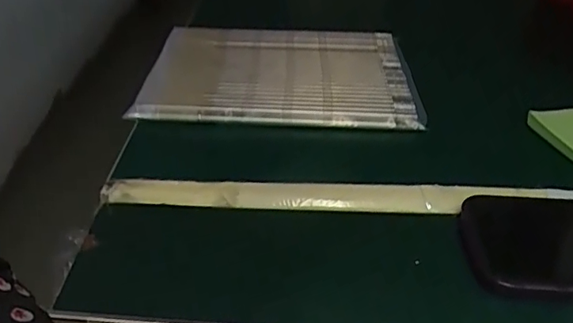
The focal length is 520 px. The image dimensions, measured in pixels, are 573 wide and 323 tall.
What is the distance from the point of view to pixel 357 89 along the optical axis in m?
0.494

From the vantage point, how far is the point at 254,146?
1.517 feet

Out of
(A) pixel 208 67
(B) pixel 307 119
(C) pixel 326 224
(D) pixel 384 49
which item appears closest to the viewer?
(C) pixel 326 224

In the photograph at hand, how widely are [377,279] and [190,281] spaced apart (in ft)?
0.454

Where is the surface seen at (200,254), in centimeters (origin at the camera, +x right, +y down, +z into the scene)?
(-6.2, 6.7, 37.3)

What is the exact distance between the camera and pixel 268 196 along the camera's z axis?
14.69 inches

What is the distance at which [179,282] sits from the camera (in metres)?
0.381

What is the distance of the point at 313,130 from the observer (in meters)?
0.446

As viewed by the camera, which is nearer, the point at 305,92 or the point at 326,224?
the point at 326,224

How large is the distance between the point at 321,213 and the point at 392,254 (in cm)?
6.3

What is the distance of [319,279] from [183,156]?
6.91 inches

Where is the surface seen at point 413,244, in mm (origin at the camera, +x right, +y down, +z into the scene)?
(91, 59, 370)

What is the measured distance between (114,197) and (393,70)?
307 mm

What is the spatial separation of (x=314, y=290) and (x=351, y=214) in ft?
0.235

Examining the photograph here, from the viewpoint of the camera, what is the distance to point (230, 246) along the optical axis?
373 millimetres

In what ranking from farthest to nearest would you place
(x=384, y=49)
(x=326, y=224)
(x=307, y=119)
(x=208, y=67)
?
1. (x=384, y=49)
2. (x=208, y=67)
3. (x=307, y=119)
4. (x=326, y=224)

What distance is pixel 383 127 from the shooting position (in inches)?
17.53

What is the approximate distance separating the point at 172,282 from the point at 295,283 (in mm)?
92

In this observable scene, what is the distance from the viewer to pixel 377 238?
372 mm

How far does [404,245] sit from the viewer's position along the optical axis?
371 mm

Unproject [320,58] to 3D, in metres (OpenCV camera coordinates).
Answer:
(0.037, -0.111, 0.554)

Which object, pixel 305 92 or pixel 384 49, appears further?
pixel 384 49

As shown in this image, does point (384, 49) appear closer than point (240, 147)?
No
